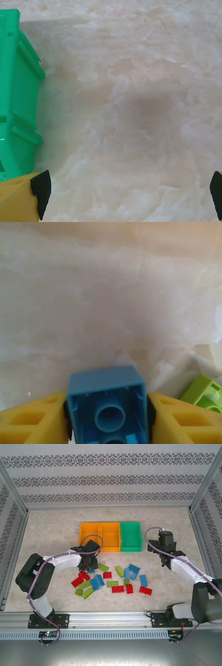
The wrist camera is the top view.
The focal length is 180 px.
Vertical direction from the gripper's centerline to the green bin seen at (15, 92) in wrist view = up
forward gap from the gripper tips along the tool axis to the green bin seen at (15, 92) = 9.5 centimeters
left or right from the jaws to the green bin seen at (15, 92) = left
